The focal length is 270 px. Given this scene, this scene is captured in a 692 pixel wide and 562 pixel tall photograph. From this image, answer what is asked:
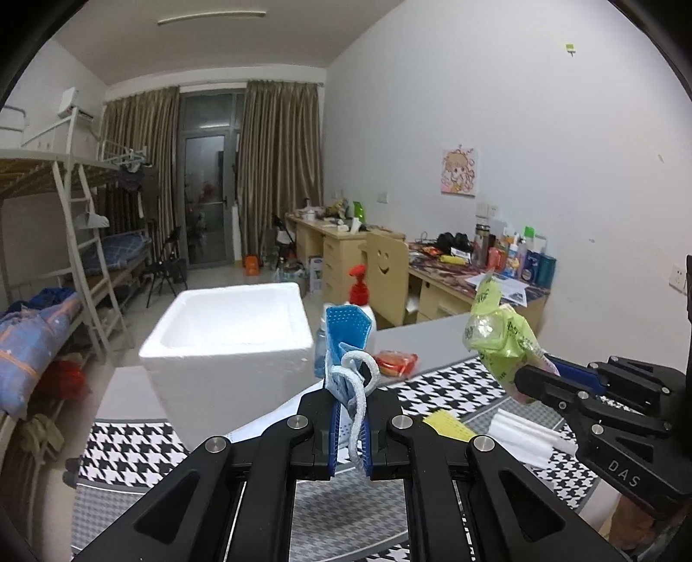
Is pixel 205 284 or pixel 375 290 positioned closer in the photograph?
pixel 375 290

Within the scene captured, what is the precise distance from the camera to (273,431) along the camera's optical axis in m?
0.075

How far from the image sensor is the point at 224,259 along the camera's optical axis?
3589mm

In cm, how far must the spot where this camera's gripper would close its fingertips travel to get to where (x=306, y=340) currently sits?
12.0

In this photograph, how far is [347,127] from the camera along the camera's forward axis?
104.31 inches

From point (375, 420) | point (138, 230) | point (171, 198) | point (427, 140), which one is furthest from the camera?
point (171, 198)

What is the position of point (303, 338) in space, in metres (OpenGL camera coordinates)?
(-0.042, -0.035, -0.246)

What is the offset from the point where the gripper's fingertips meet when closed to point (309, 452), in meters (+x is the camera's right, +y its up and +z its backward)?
(-0.011, -0.011, 0.059)

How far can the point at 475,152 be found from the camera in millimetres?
1255

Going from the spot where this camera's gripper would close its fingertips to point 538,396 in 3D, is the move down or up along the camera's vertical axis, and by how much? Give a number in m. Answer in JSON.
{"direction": "down", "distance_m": 0.021}

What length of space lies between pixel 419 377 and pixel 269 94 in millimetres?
3977

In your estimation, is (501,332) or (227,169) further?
(227,169)

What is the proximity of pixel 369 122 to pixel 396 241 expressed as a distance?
186.7 centimetres

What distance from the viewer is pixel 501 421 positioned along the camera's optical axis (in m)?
0.318

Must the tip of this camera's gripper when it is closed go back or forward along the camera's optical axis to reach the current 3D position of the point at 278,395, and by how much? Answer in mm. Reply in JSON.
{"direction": "forward", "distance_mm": 118}

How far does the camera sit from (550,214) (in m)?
0.941

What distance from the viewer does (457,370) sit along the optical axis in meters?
0.459

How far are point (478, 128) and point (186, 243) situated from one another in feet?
12.210

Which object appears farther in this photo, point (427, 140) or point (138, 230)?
point (138, 230)

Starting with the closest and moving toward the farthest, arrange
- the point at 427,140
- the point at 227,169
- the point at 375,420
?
the point at 375,420 → the point at 427,140 → the point at 227,169

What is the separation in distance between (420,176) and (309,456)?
79.33 inches

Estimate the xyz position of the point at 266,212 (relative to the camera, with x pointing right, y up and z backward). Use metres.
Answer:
(-1.116, 1.222, -3.402)

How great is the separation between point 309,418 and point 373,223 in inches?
99.36

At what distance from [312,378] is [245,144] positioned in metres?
3.734

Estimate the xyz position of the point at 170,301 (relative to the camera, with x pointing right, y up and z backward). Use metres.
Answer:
(-1.894, -0.001, -2.396)

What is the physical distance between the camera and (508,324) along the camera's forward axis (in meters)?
0.133

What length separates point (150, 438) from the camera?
0.260 metres
